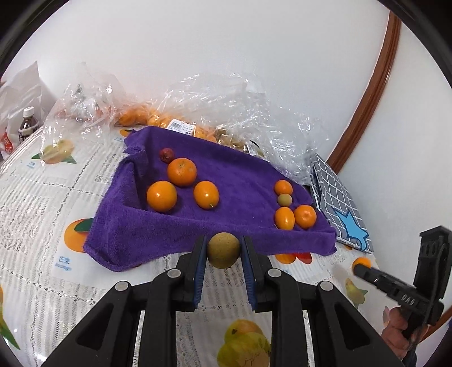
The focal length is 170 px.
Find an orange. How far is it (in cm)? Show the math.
Location: (162, 194)
Endpoints: (146, 196), (177, 196)
Apparent span = 177 − 146 = 31 px
Physical span ≈ 3.3 cm
Distance from the camera = focal length × physical span / apparent span = 170 × 3.3 / 31 = 18.1 cm
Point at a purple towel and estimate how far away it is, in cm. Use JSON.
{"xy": [127, 235], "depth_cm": 12.5}
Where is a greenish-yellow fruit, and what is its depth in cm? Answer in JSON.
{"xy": [223, 246], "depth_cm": 10.7}
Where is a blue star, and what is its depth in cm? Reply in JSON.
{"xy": [355, 232], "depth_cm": 35.7}
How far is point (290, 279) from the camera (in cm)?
7.1
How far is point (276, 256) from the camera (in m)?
0.22
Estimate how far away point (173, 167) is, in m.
0.22
